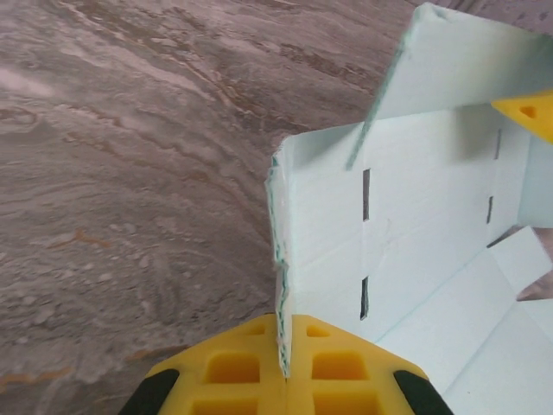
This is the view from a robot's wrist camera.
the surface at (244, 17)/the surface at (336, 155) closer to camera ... the surface at (336, 155)
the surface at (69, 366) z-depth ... 0.112 m
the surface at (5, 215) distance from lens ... 0.129 m
